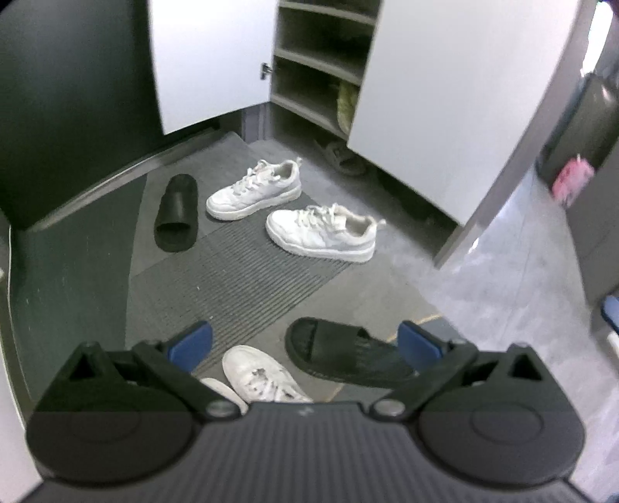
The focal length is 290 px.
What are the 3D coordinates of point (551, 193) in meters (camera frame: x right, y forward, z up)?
(1.419, 1.202, 0.369)

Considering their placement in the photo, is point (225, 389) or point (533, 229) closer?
point (225, 389)

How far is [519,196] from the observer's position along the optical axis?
1.089 meters

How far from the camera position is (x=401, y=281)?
28.36 inches

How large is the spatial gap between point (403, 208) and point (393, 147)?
28.7 cm

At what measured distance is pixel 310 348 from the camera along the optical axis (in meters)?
0.568

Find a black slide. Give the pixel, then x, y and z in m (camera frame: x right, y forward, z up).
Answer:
(176, 213), at (-0.339, 0.685, 0.112)

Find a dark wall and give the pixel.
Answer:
(70,97)

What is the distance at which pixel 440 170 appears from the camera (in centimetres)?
59.3

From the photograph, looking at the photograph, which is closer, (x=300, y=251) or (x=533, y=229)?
(x=300, y=251)

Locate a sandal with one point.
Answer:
[341, 157]

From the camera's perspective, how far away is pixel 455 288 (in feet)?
2.413

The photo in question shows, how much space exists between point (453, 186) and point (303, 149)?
1.896 ft

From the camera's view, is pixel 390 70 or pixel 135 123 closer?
pixel 390 70

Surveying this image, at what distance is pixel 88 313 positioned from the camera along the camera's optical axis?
1.771ft

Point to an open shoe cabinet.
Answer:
(317, 74)

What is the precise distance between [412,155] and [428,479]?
2.250 ft

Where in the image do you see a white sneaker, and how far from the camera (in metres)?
(259, 375), 0.482 metres

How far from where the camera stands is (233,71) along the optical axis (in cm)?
70.0

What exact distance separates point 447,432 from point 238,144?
3.434 feet

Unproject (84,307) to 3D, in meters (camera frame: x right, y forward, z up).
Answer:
(-0.551, 0.546, -0.124)

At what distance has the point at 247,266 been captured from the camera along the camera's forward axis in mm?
688
